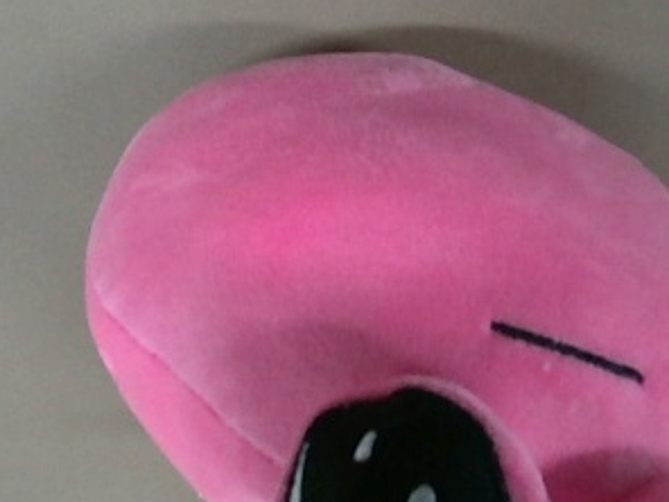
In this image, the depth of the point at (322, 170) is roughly 190 mm.
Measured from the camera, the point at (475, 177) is 186 mm away.
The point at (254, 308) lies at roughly 183 mm from the camera.
